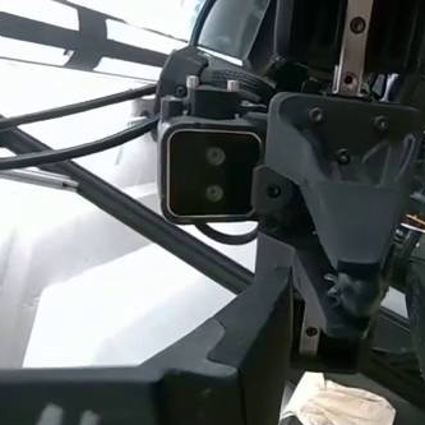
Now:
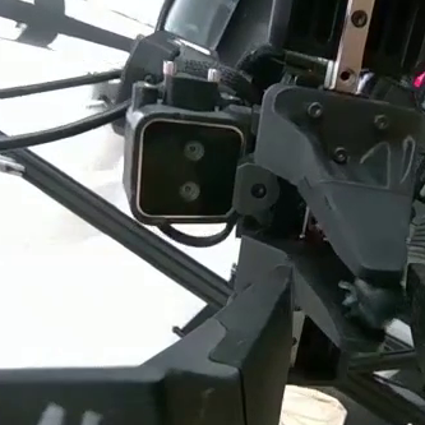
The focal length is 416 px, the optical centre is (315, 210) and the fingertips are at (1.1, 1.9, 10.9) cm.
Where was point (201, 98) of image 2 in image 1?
[221, 108]
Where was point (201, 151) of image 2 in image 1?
[222, 156]
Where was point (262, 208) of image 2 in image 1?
[278, 207]
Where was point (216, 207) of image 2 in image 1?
[240, 207]
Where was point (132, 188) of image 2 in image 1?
[162, 192]
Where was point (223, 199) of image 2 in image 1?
[245, 200]
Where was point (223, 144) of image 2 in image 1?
[243, 149]
